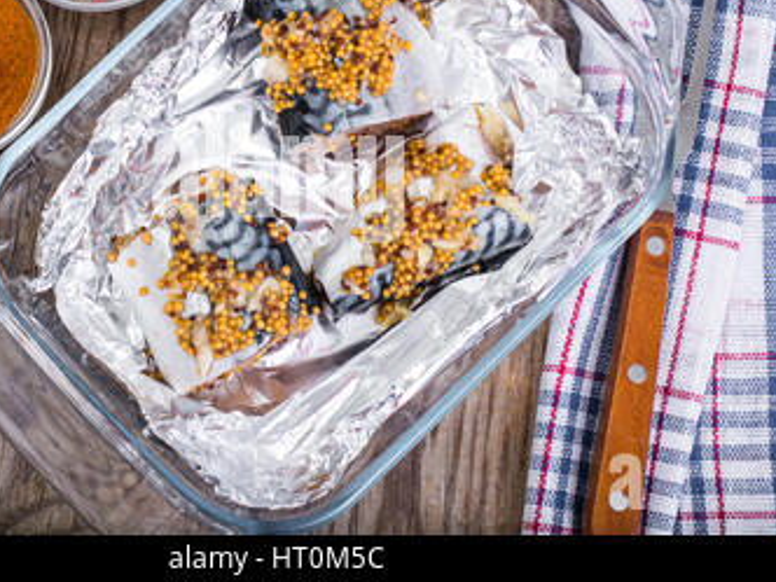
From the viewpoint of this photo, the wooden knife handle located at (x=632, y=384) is 60 centimetres away.
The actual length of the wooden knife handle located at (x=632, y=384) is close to 12 centimetres.
